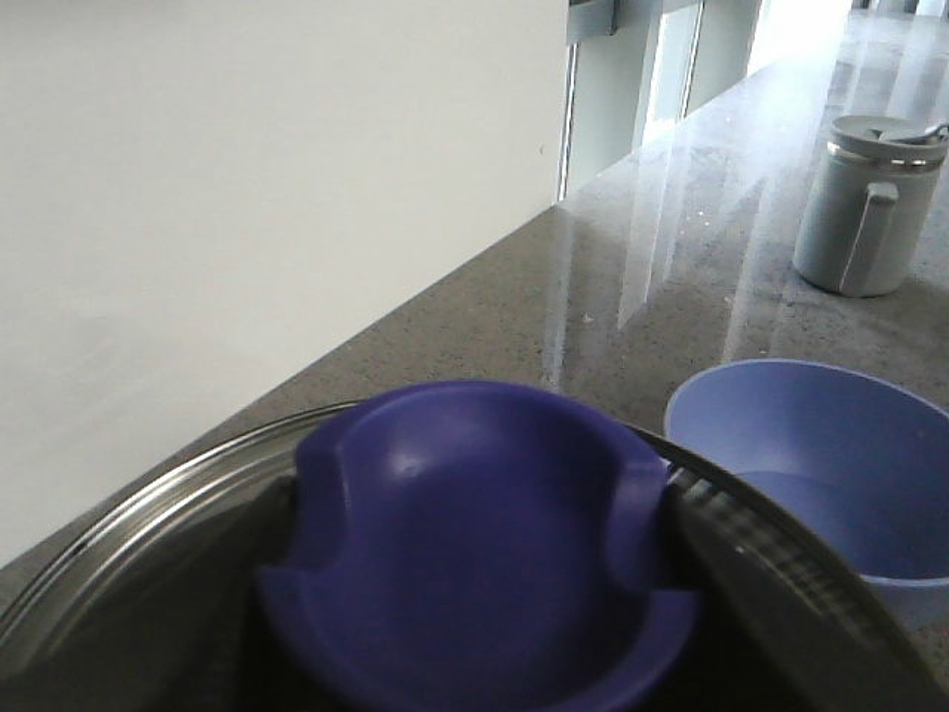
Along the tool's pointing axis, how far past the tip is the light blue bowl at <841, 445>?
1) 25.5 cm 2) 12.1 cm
1)
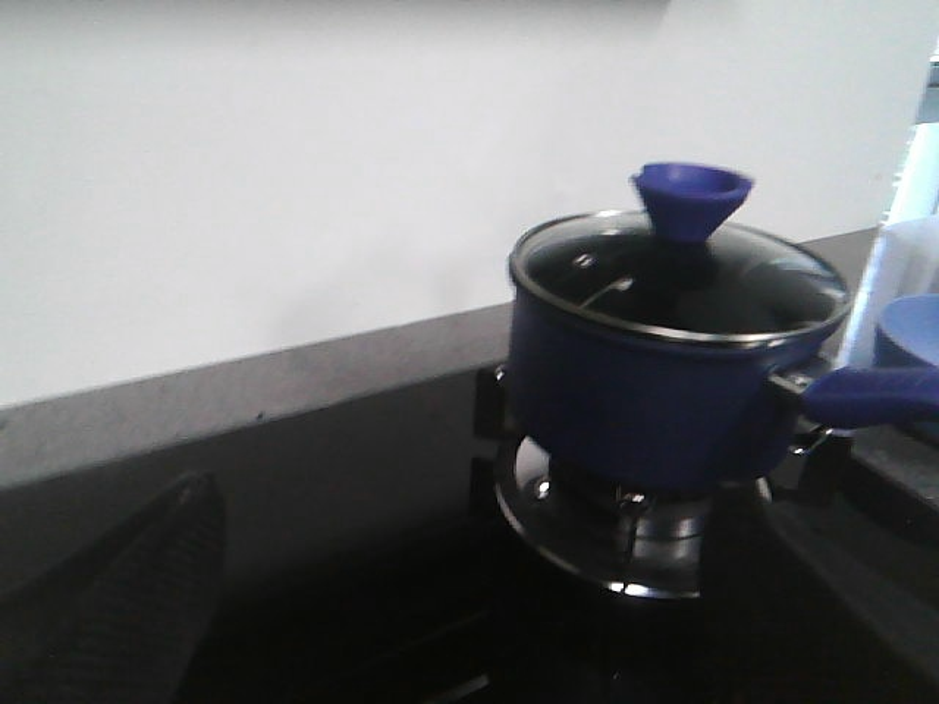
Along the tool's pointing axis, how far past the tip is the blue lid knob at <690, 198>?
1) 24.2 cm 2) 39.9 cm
1)
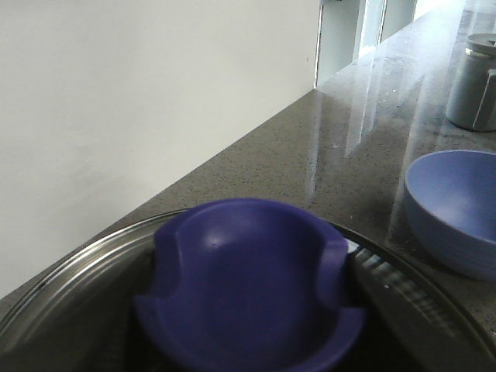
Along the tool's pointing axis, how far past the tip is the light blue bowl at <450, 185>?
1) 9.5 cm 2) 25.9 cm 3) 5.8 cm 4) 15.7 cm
2)
